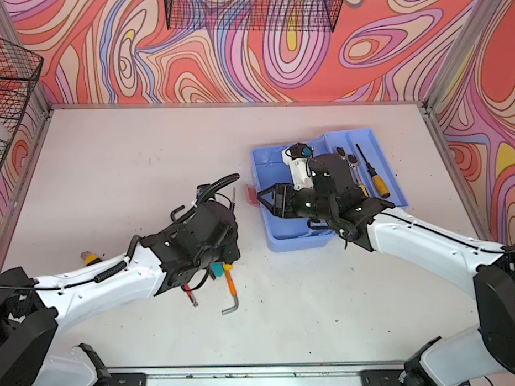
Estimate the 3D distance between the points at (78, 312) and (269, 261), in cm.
53.2
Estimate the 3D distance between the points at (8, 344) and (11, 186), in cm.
75.3
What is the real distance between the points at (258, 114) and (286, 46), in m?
0.230
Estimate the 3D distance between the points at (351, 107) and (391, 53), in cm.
20.0
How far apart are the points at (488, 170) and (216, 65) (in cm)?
76.5
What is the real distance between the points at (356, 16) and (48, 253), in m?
0.954
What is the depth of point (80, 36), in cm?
108.9
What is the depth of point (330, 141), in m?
0.997
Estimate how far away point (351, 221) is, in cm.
65.1
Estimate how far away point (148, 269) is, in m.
0.564
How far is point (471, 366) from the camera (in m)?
0.559
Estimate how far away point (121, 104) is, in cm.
126.3
